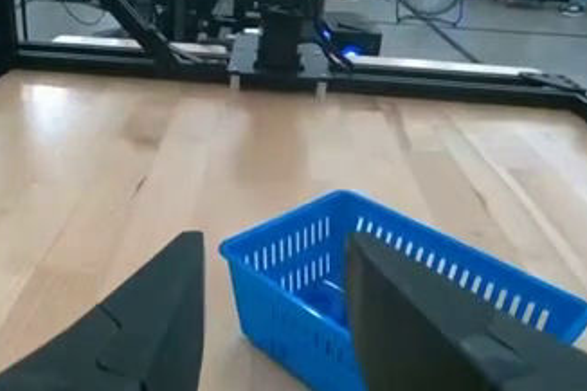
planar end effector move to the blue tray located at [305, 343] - right: 1.4in / down: 4.7in
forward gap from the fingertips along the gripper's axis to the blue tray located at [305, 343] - 5.2in
